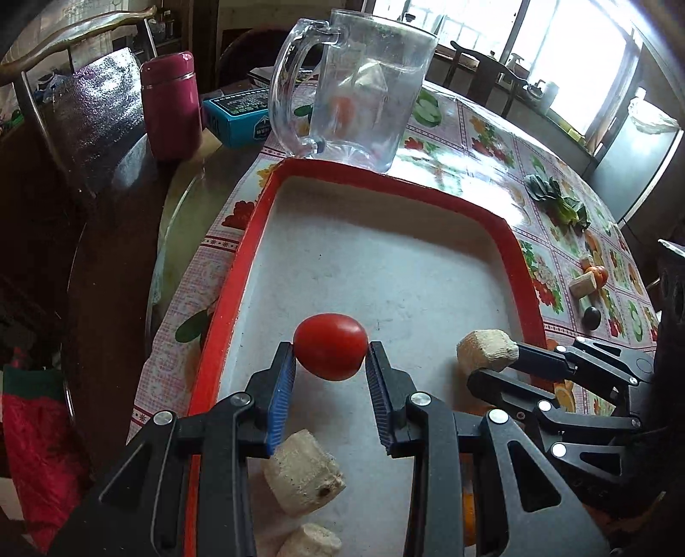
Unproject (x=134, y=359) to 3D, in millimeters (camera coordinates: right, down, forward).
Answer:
(-135, 54, 141)

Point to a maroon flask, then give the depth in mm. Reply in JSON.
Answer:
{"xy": [171, 105], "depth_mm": 201}

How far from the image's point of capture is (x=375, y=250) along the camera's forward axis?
0.184 meters

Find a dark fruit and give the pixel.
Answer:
[592, 317]

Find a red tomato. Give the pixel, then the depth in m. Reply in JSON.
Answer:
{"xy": [331, 352], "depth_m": 0.107}

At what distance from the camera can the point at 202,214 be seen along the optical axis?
0.186 meters

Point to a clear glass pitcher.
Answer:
[364, 90]

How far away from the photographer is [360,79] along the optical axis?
0.139 metres

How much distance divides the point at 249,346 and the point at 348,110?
171 millimetres

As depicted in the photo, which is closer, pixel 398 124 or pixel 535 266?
pixel 398 124

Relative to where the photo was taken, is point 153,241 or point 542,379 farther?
point 153,241

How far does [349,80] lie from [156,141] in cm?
23.5

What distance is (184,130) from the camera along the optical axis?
0.235 metres

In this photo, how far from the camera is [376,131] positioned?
0.184m

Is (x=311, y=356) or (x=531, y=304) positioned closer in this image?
(x=311, y=356)

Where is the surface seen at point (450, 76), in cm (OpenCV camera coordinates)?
(62.7, -105.6, 94.6)

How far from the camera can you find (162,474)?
42 mm

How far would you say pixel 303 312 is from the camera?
151 millimetres

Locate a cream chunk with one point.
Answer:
(582,285)

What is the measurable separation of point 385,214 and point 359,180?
3.4cm

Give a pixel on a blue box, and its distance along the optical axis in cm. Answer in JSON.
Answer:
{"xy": [238, 116], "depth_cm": 20.8}

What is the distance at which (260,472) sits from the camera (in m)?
0.100

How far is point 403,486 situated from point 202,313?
0.491ft
